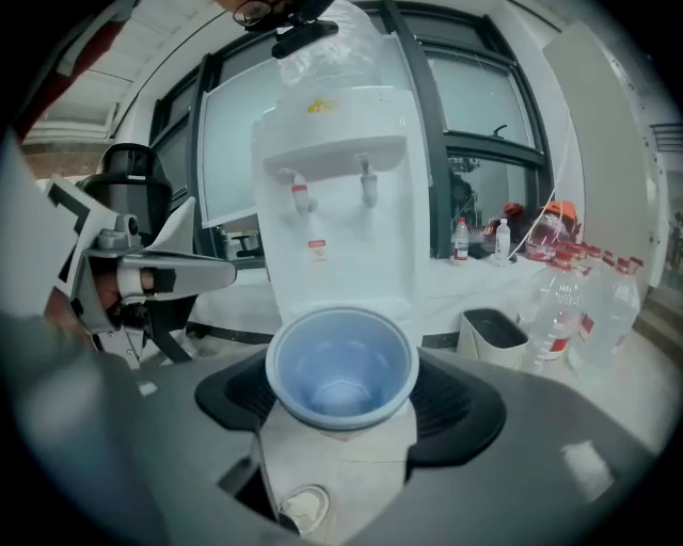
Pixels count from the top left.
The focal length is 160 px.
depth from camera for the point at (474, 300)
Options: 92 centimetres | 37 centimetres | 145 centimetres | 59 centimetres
59 centimetres
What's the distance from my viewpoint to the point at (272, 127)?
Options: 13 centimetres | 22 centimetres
22 centimetres
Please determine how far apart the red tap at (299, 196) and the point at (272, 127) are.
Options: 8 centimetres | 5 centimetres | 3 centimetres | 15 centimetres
15 centimetres
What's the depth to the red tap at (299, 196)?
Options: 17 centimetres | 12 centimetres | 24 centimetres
24 centimetres
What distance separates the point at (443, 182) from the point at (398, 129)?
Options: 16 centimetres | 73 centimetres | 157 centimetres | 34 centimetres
73 centimetres
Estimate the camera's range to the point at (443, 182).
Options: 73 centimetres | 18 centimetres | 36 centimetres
73 centimetres
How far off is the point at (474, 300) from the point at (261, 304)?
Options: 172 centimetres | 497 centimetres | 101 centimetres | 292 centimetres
101 centimetres
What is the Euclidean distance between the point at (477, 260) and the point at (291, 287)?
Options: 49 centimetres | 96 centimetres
96 centimetres
